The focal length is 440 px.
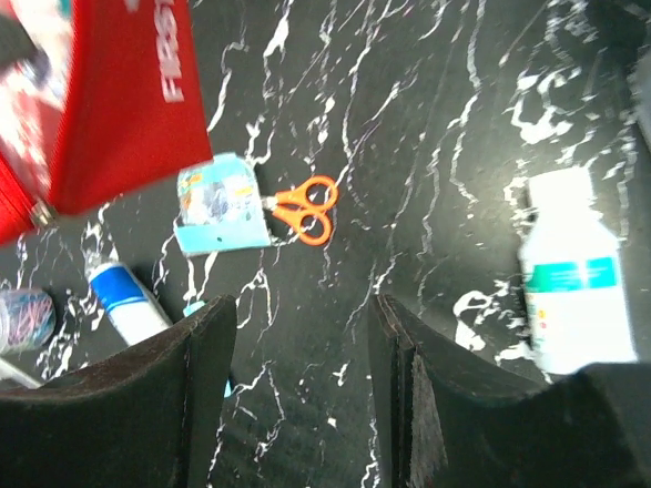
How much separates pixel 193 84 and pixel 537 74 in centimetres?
19.1

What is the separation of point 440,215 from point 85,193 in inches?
7.63

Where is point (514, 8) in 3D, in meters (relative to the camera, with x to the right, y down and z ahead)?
(0.111, -0.139, 0.257)

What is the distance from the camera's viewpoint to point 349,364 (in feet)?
0.96

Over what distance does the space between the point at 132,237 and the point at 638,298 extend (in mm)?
362

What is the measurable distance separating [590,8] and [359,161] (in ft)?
0.51

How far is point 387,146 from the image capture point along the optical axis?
285 mm

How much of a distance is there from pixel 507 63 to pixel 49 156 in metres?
0.24

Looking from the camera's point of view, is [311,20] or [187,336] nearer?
[187,336]

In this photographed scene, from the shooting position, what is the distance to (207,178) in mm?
322

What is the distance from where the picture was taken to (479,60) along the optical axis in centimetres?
26.4

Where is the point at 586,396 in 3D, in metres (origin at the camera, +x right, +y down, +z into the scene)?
(0.022, 0.013, 0.036)

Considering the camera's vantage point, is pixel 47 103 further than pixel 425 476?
Yes

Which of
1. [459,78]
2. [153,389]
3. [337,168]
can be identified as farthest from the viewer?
[337,168]

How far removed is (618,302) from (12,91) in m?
0.27

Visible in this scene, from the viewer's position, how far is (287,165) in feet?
1.03

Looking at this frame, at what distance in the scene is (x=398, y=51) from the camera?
0.28 m

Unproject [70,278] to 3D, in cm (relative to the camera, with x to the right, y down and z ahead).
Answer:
(-23.7, 3.2, 40.1)

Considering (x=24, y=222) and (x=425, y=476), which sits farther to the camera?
(x=24, y=222)

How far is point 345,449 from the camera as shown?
29.2 centimetres

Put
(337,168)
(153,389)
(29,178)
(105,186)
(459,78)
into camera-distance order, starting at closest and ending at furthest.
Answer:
(153,389) < (29,178) < (105,186) < (459,78) < (337,168)

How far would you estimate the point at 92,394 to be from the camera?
6.2 cm

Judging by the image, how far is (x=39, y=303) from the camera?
1.301ft
